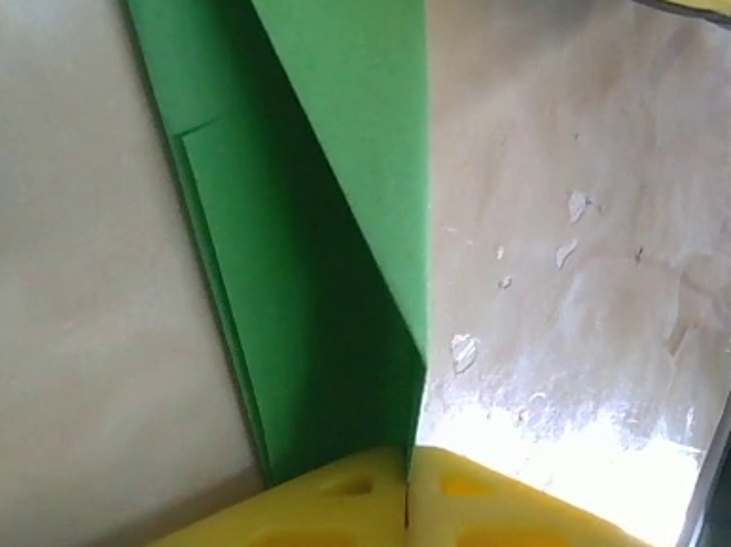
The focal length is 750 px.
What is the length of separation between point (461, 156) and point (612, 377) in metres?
0.091

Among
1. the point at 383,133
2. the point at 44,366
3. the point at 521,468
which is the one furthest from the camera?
the point at 521,468

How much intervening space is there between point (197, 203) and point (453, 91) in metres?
0.050

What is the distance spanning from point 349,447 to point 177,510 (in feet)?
0.080

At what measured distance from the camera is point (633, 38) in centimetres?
16.4

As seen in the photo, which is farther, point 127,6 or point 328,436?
point 328,436

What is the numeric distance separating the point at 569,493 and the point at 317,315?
101 mm

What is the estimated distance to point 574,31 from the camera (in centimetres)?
14.0

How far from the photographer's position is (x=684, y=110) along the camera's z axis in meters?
0.201

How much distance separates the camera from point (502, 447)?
0.137 metres

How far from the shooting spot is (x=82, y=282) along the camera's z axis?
2.64 inches

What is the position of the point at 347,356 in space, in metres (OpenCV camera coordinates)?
(-0.002, 0.010, 0.094)

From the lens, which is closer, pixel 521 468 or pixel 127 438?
pixel 127 438

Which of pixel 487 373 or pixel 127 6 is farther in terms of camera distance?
pixel 487 373

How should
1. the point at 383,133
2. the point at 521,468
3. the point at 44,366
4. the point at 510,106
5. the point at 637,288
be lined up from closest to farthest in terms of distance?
1. the point at 44,366
2. the point at 383,133
3. the point at 510,106
4. the point at 521,468
5. the point at 637,288

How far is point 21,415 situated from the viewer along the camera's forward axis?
0.212ft

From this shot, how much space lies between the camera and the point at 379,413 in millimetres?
98

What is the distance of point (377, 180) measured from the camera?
0.085m

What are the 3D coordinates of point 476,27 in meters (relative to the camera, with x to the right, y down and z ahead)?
(0.017, -0.038, 0.112)

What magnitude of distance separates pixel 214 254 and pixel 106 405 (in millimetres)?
18

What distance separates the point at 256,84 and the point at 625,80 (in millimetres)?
115

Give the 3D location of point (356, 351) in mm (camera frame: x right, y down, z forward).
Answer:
(-1, 10, 94)

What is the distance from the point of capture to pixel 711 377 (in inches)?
10.25
